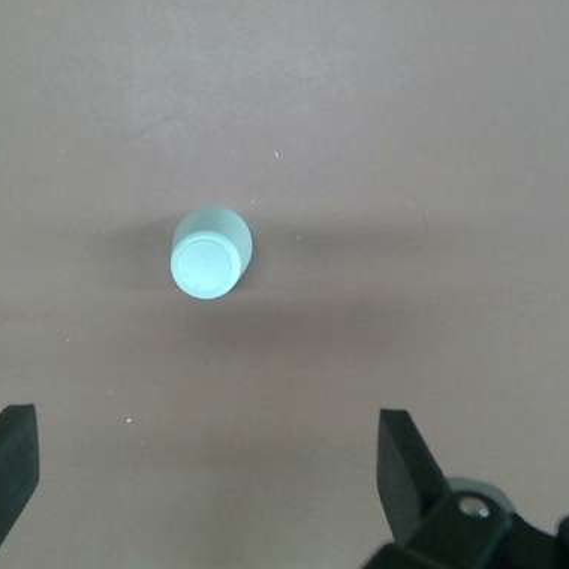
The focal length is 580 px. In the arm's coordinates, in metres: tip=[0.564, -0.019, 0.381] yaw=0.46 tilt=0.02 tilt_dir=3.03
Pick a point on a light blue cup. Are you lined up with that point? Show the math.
Light blue cup: at (213, 238)
Going straight down, the gripper lands at: (241, 240)
Offset right in the picture ≈ -0.021 m
Offset up in the picture ≈ 0.007 m
Picture right, in the arm's axes = (cos(yaw), sin(yaw)) = (cos(0.46), sin(0.46)) = (0.896, 0.444)
Picture up, in the arm's axes = (-sin(yaw), cos(yaw)) = (-0.444, 0.896)
Move = offset right * picture right + offset up * picture up = -0.021 * (0.896, 0.444) + 0.007 * (-0.444, 0.896) = (-0.022, -0.003) m
New position = tip + move = (0.564, -0.019) + (-0.022, -0.003) = (0.542, -0.022) m
Length of the move = sqrt((-0.022)^2 + (-0.003)^2) = 0.022 m
Lined up (within 0.02 m)? 0.022 >= 0.02, so no
